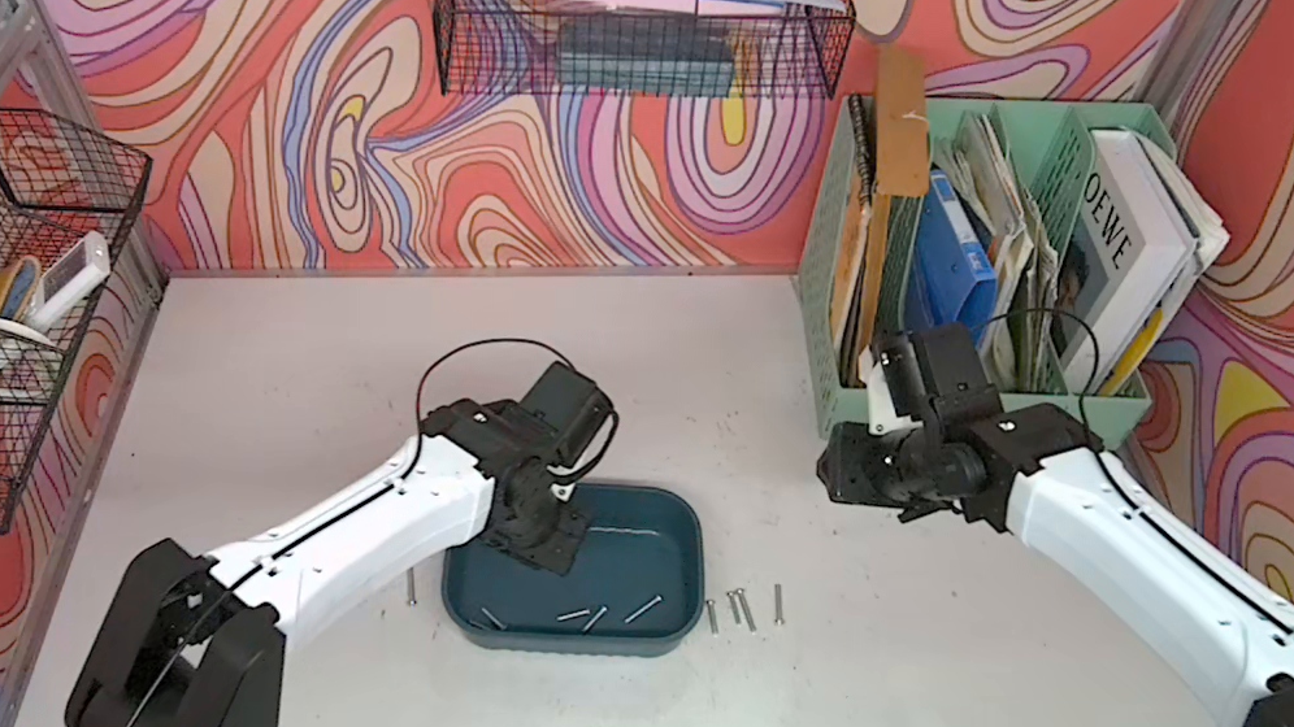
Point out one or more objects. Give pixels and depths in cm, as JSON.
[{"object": "brown cardboard folder", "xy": [902, 108], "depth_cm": 89.1}, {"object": "white tube in left basket", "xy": [86, 262], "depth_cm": 75.9}, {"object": "white book in organizer", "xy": [1146, 242], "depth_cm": 88.9}]
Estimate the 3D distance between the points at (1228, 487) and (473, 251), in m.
0.883
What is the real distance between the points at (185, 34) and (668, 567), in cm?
74.9
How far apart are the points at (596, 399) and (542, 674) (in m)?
0.323
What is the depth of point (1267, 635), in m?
0.463
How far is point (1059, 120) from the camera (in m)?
1.024
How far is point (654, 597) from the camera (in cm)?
93.4
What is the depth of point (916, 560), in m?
0.969
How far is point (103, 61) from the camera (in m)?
1.021
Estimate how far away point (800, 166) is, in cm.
115.2
